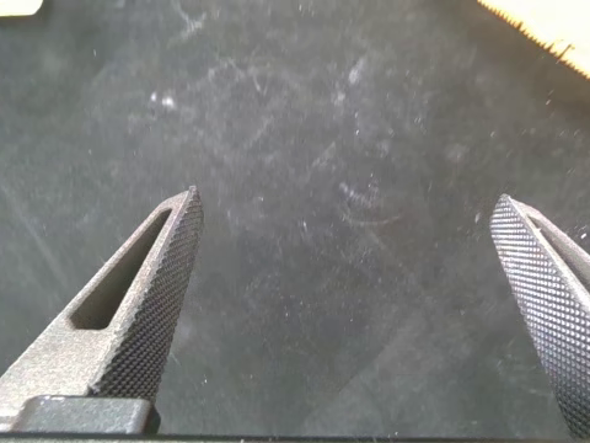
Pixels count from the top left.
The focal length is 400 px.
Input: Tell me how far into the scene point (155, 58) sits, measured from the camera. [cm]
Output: 28.4 cm
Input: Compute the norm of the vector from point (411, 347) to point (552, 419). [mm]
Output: 77 mm
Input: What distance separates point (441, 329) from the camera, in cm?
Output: 21.2 cm
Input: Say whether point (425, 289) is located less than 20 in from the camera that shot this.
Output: yes
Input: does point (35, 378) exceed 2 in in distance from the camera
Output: yes
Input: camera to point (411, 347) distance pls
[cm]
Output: 21.3 cm
